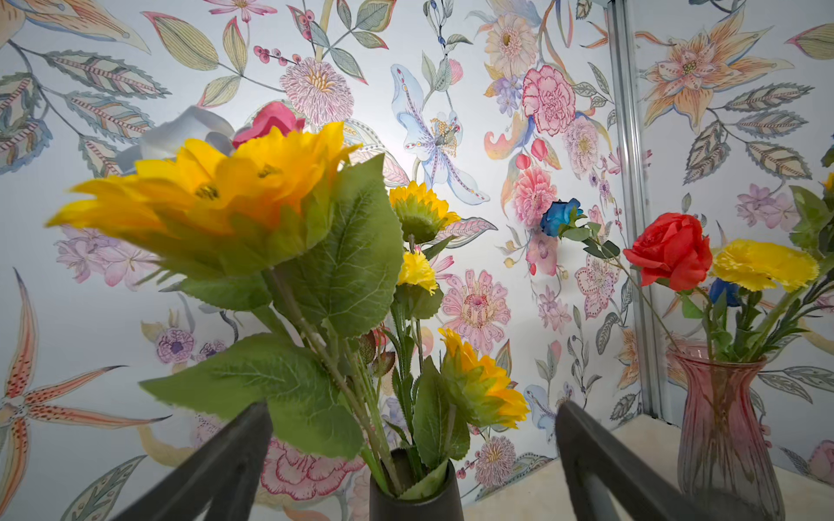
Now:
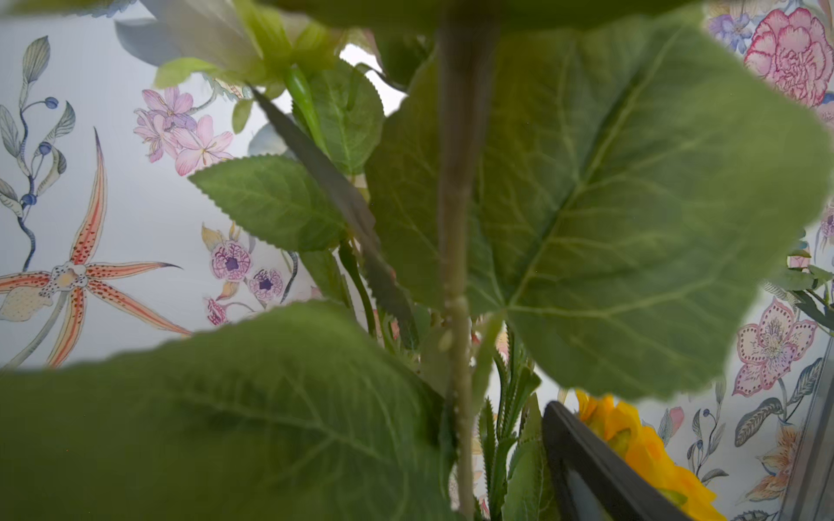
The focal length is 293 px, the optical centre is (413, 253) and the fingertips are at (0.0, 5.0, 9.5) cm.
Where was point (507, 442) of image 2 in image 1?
[408, 384]
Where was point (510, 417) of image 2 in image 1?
[406, 369]
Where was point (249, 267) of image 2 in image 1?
[193, 345]
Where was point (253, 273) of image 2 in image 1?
[198, 349]
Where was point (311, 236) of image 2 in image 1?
[256, 299]
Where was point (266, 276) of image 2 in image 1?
[211, 348]
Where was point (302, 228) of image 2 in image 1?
[249, 296]
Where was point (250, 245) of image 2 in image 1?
[191, 326]
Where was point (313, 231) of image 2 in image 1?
[256, 296]
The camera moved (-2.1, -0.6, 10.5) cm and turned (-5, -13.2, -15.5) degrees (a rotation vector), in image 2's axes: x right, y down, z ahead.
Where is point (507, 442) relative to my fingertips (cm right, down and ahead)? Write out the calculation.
In image 1: (408, 384)
Lens distortion: small
Corrected for the turn = (408, 384) rotated by (5, 13.2, 15.5) degrees = (444, 359)
Parallax in y = 359 − 442 = -83 px
Pixels from centre = 359 − 253 = 106 px
Depth = (focal length × move down − pixels from centre × move ahead) / parallax = (293 × (-0.6) − 106 × 10.5) / (-83) = (-175.8 − 1113) / (-83) = -1288.8 / (-83) = 15.5 cm
Right of the camera ≈ 5.0 cm
Down from the camera ≈ 9.4 cm
From the fingertips = (right, down, depth) − fingertips = (5.0, 9.4, 15.5) − (0.0, 5.0, 9.5) = (5.0, 4.4, 6.0) cm
Between the fingers? no
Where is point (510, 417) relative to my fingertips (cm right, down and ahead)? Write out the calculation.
In image 1: (406, 369)
Lens distortion: small
Corrected for the turn = (406, 369) rotated by (5, 13.2, 15.5) degrees = (446, 345)
Parallax in y = 345 − 417 = -72 px
Pixels from centre = 345 − 253 = 92 px
Depth = (focal length × move down − pixels from centre × move ahead) / parallax = (293 × (-0.6) − 92 × 10.5) / (-72) = (-175.8 − 966) / (-72) = -1141.8 / (-72) = 15.9 cm
Right of the camera ≈ 5.3 cm
Down from the camera ≈ 8.4 cm
From the fingertips = (right, down, depth) − fingertips = (5.3, 8.4, 15.9) − (0.0, 5.0, 9.5) = (5.3, 3.4, 6.4) cm
Between the fingers? no
